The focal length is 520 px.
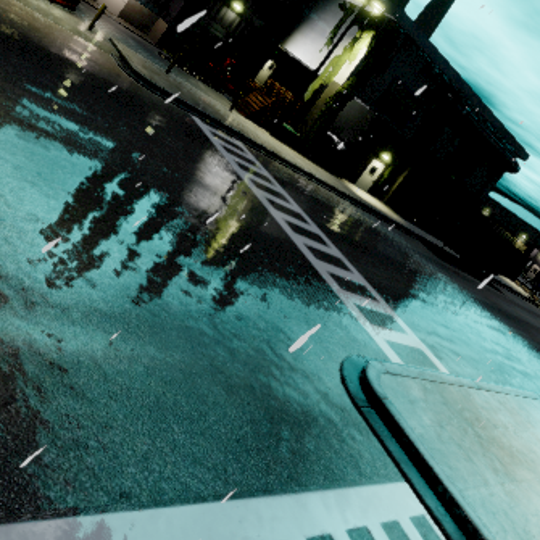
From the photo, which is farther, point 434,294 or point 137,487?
point 434,294

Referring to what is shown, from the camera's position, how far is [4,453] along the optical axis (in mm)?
4952

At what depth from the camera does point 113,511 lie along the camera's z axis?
200 inches

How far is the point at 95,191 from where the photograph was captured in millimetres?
10036

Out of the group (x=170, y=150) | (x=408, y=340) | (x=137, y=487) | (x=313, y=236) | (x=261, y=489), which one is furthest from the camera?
(x=313, y=236)

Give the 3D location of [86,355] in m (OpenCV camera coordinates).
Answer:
(-1.94, 0.85, 6.42)

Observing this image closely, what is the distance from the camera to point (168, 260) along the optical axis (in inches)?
374

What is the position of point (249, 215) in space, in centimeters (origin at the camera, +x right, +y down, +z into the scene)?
(-52, -162, 1473)

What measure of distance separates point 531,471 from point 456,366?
4.29 meters

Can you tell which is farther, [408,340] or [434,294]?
[434,294]

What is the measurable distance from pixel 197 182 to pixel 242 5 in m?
24.8

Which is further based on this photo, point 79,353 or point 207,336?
point 207,336

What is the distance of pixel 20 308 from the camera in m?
6.41

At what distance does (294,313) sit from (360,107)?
2695 cm

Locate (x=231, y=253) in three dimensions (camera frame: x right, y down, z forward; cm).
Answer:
(-76, -43, 1152)

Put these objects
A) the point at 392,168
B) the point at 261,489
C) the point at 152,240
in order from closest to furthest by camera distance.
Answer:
the point at 261,489 < the point at 152,240 < the point at 392,168

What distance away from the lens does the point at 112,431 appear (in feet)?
18.9

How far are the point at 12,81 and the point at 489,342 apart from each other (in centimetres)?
1829

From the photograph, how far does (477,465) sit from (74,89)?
13.3 metres

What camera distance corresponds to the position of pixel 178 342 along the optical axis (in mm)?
7654

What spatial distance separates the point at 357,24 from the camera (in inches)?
1203

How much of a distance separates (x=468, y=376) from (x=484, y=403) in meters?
2.18

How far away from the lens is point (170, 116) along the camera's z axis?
19.0m
